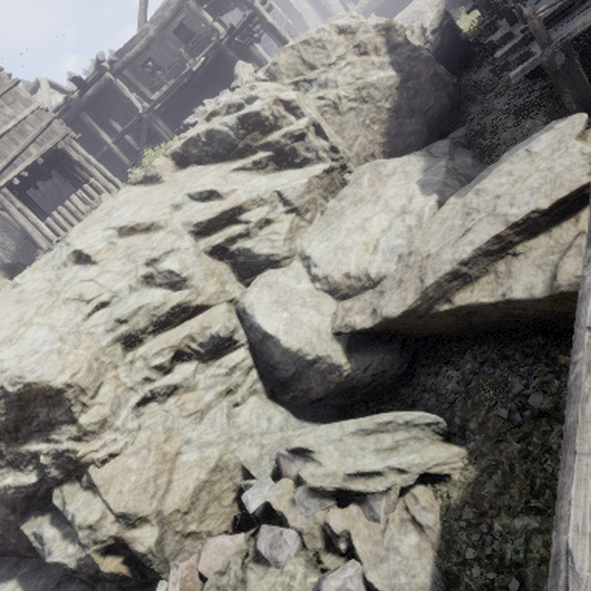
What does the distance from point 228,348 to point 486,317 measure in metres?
5.10

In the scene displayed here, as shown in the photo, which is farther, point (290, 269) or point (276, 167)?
point (276, 167)

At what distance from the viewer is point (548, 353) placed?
7741 mm

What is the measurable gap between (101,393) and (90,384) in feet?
0.99

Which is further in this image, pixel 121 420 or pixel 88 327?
pixel 88 327

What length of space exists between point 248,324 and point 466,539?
556cm

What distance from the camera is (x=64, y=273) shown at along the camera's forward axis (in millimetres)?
10948

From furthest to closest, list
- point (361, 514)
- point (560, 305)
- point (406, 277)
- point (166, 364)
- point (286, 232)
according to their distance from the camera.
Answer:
point (286, 232), point (166, 364), point (406, 277), point (361, 514), point (560, 305)

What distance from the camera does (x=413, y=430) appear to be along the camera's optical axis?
8093 millimetres

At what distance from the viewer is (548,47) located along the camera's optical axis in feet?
27.6

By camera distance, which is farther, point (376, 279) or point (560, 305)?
point (376, 279)

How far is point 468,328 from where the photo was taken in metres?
8.53

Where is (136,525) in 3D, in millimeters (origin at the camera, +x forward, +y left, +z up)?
(8510, 2600, -3687)

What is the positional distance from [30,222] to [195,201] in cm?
863

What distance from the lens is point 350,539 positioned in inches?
290

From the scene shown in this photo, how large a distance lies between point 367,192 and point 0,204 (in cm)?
1265

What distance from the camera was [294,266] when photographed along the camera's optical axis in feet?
37.2

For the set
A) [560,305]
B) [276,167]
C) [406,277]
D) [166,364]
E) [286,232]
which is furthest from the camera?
[276,167]

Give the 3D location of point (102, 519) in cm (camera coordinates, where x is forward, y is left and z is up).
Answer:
(859, 319, -363)

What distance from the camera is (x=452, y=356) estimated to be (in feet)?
30.0

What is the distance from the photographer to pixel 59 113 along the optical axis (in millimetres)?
23432

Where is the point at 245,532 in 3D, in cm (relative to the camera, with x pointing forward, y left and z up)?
(873, 85, -389)

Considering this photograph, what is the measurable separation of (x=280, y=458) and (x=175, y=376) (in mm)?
2740
